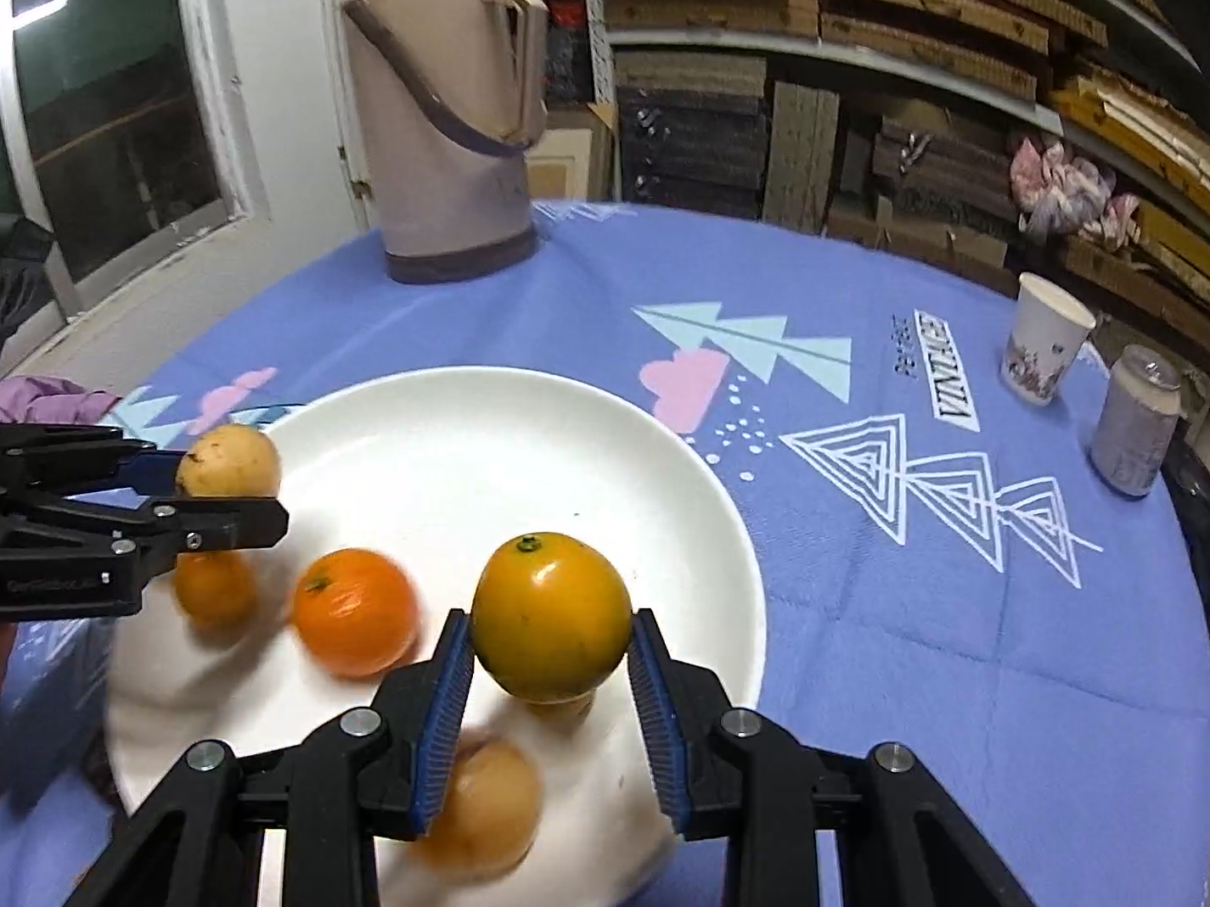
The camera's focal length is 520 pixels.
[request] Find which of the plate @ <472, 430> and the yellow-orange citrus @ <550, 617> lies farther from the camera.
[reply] the plate
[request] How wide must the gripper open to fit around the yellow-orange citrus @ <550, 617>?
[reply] 3.7 centimetres
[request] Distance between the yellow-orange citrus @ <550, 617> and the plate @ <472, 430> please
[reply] 16.2 centimetres
